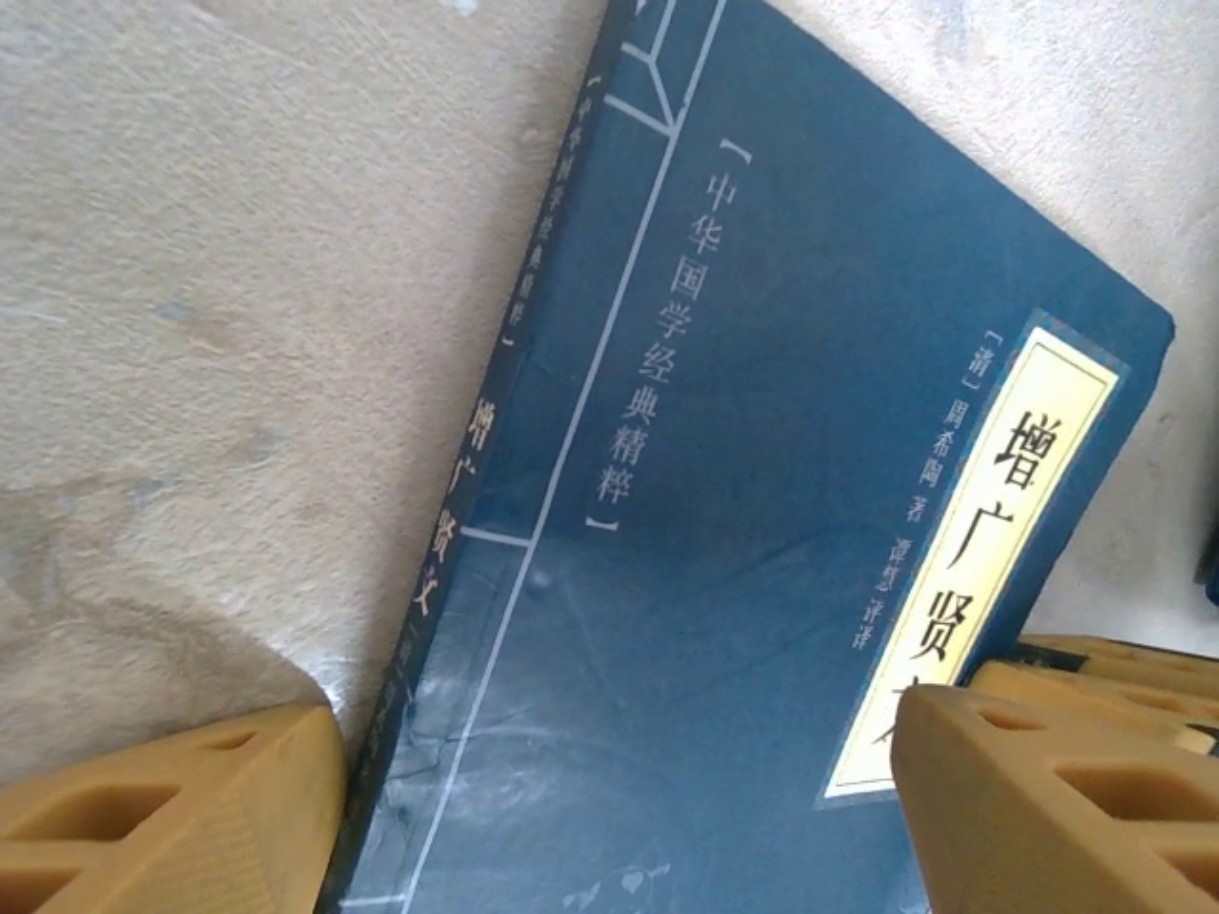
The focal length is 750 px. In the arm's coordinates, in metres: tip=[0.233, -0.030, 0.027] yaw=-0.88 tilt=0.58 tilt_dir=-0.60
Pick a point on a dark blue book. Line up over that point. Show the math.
Dark blue book: pixel (724, 574)
Where the gripper would land: (591, 705)
Error right in the picture ≈ 0.021 m
Error up in the picture ≈ 0.014 m
Picture right, in the arm's axes = (cos(yaw), sin(yaw)) = (cos(-0.88), sin(-0.88)) = (0.637, -0.771)
Picture up, in the arm's axes = (-sin(yaw), cos(yaw)) = (0.771, 0.637)
Move = error right · picture right + error up · picture up = 0.021 · (0.637, -0.771) + 0.014 · (0.771, 0.637) = (0.024, -0.007) m
Target = tip + move = (0.233, -0.030) + (0.024, -0.007) = (0.257, -0.037) m
Length of the move = √(0.024² + (-0.007)²) = 0.025 m
Lined up already (within 0.02 m)? 0.025 ≥ 0.02, so no
